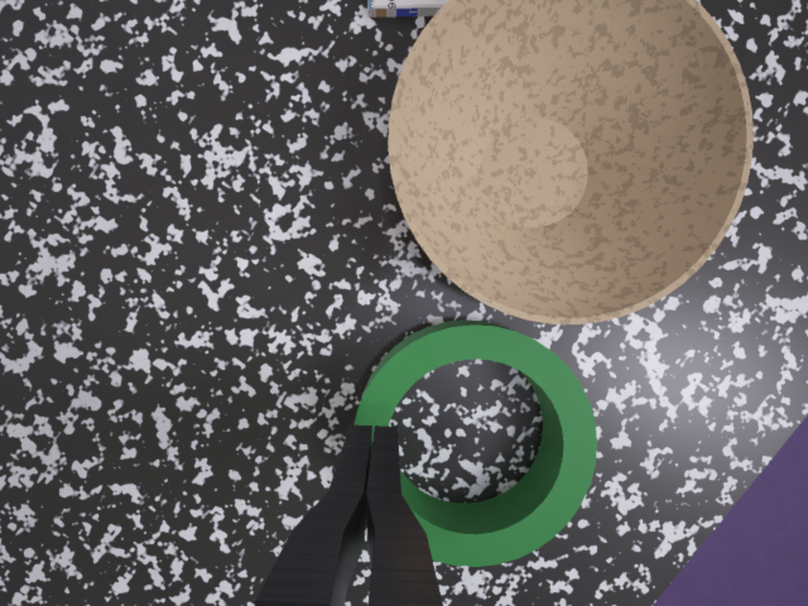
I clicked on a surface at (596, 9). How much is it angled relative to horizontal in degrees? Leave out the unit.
48
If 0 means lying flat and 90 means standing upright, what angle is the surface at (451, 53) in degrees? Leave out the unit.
49
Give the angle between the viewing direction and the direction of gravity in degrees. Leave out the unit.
3
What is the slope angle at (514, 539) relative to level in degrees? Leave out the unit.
0
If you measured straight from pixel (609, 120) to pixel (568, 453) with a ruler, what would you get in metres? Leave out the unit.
0.147
